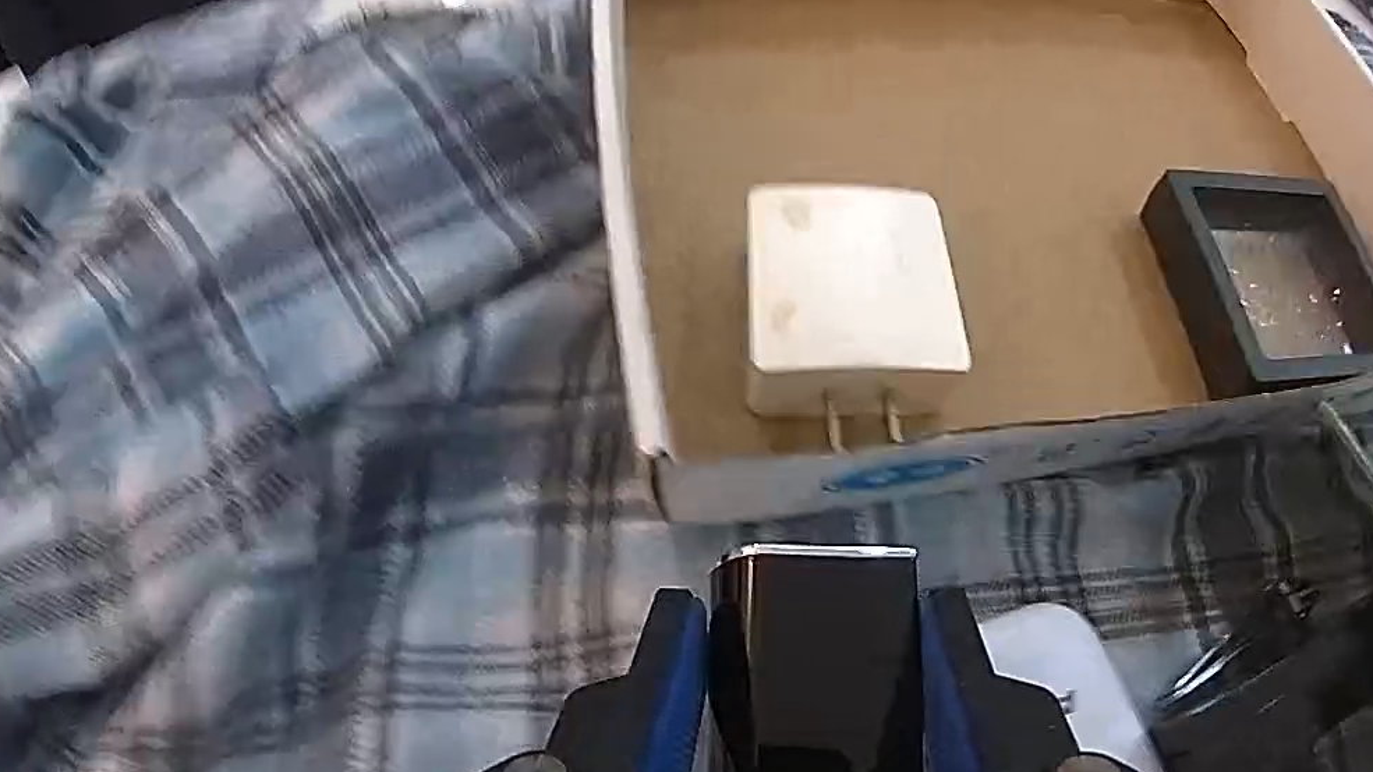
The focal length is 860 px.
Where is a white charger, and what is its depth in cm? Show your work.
Location: (855, 298)
Edge pixels: (746, 317), (963, 317)
Apparent span = 963 - 746 = 217 px
Actual span: about 4.7 cm
Distance = focal length * actual span / apparent span = 860 * 4.7 / 217 = 18.6 cm
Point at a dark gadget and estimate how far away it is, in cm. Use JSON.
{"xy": [1312, 679], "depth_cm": 14.0}
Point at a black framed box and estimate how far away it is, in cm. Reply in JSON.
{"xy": [1270, 275], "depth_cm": 22.3}
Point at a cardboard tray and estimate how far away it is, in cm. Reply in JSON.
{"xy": [810, 475], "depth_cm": 15.6}
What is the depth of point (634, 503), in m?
0.18
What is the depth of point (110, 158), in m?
0.20
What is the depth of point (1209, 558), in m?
0.19
